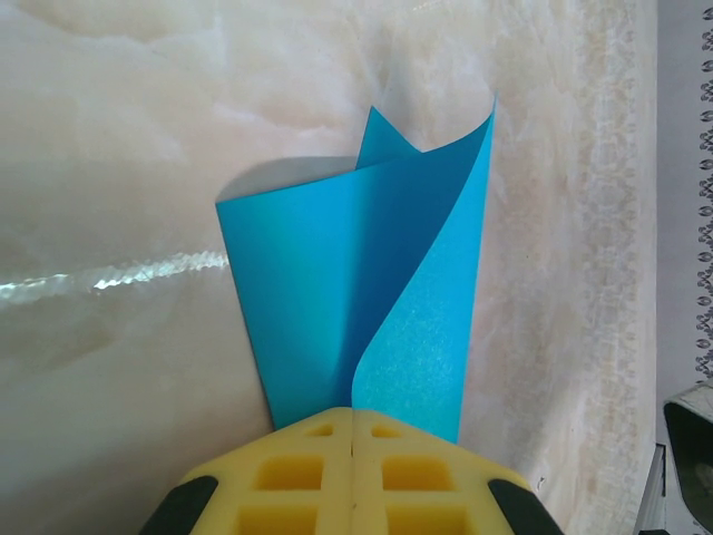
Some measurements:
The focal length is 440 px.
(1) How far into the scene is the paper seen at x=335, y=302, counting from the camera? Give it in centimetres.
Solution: 9.1 centimetres
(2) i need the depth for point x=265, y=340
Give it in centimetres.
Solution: 8.3 centimetres
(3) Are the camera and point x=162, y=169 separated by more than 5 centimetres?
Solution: Yes
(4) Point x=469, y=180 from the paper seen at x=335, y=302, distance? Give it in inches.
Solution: 1.8 inches
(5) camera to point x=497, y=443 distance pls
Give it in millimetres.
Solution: 172 millimetres
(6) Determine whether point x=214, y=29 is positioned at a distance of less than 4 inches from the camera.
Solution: Yes
